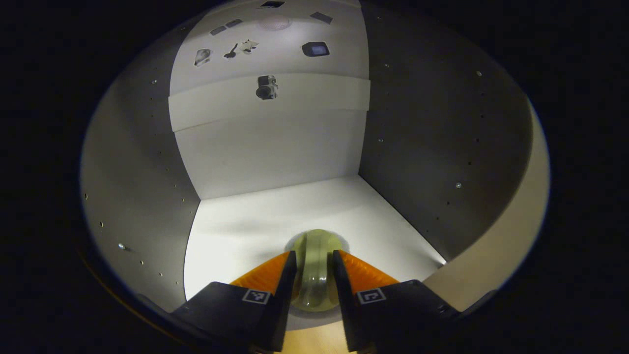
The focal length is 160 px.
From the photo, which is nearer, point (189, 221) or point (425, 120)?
point (425, 120)

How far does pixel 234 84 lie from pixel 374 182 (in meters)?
0.32

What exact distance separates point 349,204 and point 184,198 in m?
0.29

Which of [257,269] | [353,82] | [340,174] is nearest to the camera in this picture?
[257,269]

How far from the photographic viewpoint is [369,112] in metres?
0.26

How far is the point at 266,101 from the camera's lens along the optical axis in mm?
208

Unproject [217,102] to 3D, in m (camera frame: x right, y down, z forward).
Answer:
(-0.147, -0.135, 0.182)

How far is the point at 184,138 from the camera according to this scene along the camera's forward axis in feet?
0.62

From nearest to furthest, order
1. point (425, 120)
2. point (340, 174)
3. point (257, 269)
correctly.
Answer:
point (257, 269), point (425, 120), point (340, 174)

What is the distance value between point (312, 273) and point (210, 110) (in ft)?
0.91

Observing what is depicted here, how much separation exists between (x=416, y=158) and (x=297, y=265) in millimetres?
212

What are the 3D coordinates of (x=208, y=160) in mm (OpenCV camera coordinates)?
(-181, -37, 227)

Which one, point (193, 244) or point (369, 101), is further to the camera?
point (369, 101)

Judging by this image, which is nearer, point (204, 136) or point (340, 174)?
point (204, 136)

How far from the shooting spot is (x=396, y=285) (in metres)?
0.06

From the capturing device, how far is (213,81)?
0.526 feet

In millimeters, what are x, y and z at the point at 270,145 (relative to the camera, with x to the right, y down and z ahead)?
(-73, -64, 251)

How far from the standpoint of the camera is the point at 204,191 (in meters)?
0.26

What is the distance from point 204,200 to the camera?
10.29 inches

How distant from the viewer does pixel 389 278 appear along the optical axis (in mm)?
80

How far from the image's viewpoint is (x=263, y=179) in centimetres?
28.4

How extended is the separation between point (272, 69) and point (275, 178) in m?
0.22

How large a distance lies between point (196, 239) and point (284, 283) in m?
0.19
